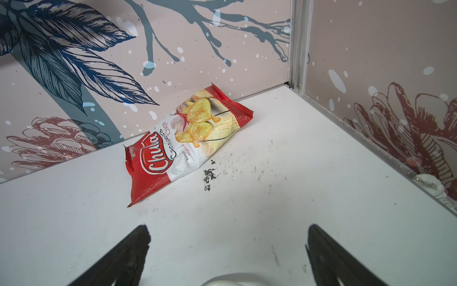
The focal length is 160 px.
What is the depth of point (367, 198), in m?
0.226
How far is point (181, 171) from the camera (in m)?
0.312
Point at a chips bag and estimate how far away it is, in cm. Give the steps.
Location: (176, 146)
Endpoints: (132, 181), (233, 101)
Span in pixels = √((233 - 132)² + (181 - 101)²) = 129 px
Real span ≈ 25.7 cm
Distance = focal length · real span / span in pixels = 160 · 25.7 / 129 = 31.9 cm
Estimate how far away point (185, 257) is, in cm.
22.2
